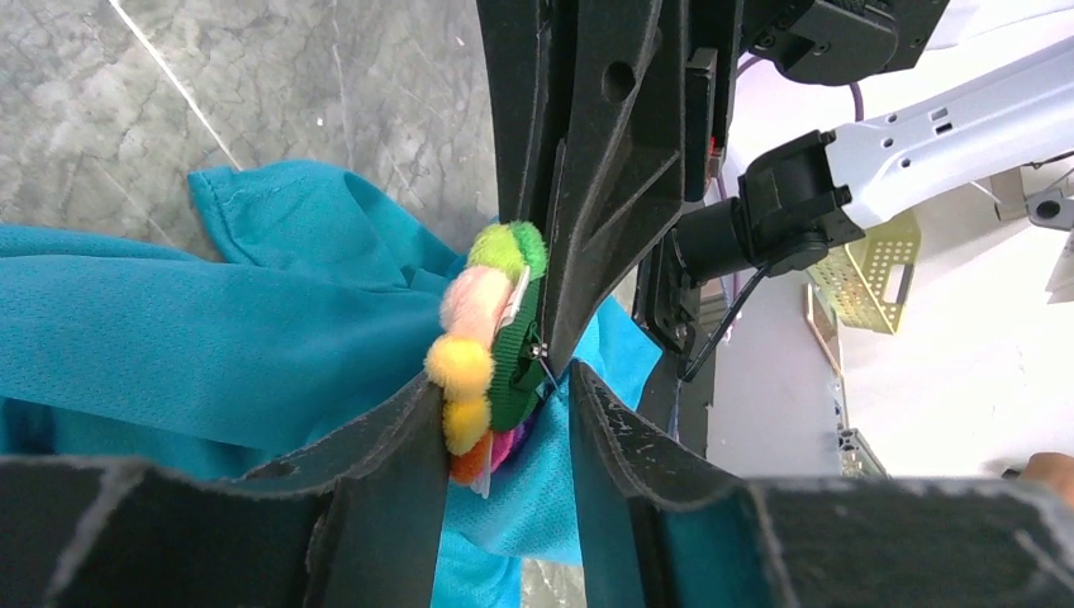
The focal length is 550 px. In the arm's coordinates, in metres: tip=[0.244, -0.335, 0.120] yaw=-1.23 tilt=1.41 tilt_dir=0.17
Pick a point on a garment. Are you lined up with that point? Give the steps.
Garment: pixel (188, 361)
Spot straight below the gripper: (325, 431)
Error right in the image ~ -0.064 m
Error up in the image ~ -0.002 m
Image right, in the arm's axes = (cos(yaw), sin(yaw)) = (cos(-1.23), sin(-1.23)) = (0.334, -0.942)
Image up, in the arm's axes = (-sin(yaw), cos(yaw)) = (0.942, 0.334)
Move = error right * image right + error up * image up = -0.064 * (0.334, -0.942) + (-0.002) * (0.942, 0.334) = (-0.023, 0.060) m
Target = tip + move = (0.244, -0.335) + (-0.023, 0.060) = (0.221, -0.275) m
Distance to move = sqrt((-0.023)**2 + 0.060**2) = 0.064 m
Lined up (within 0.02 m)? 0.064 >= 0.02, so no
